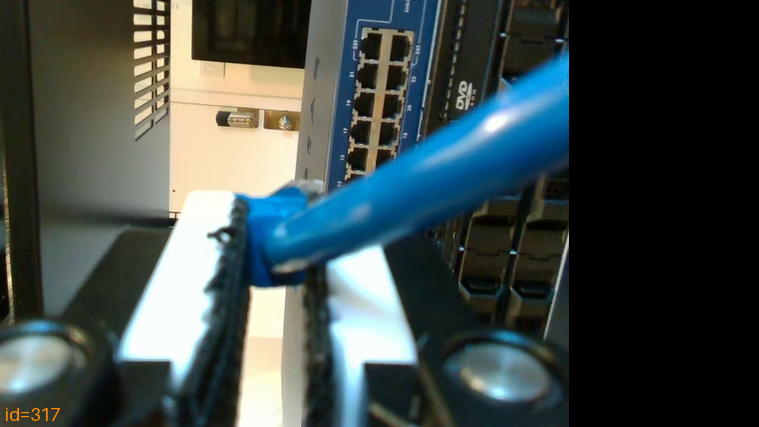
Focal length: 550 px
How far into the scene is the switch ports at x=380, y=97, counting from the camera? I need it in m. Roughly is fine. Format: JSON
{"estimate_m": 0.28}
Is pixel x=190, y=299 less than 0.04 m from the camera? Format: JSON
{"estimate": false}
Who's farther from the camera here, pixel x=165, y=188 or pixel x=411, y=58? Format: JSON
{"estimate": "pixel x=165, y=188"}
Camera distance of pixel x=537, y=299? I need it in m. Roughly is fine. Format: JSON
{"estimate_m": 0.31}
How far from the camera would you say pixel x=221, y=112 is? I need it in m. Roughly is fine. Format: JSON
{"estimate_m": 3.86}
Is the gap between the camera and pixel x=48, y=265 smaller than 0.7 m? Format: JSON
{"estimate": true}
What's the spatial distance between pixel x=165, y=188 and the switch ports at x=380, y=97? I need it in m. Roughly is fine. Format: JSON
{"estimate_m": 0.46}
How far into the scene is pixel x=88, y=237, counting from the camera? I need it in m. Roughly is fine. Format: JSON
{"estimate_m": 0.40}
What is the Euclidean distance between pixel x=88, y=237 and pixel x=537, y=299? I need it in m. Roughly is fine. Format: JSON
{"estimate_m": 0.30}
